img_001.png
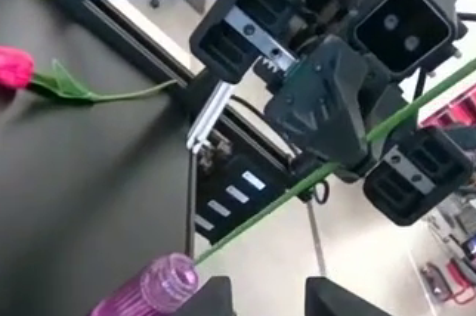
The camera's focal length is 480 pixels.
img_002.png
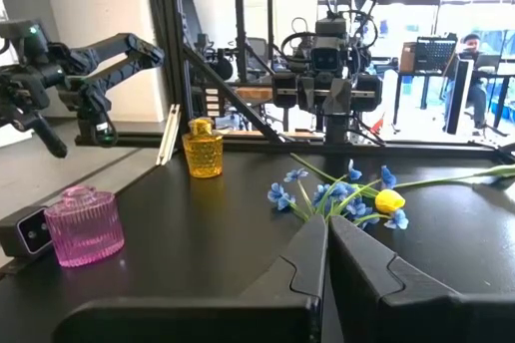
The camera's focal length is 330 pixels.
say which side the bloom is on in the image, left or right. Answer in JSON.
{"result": "right"}
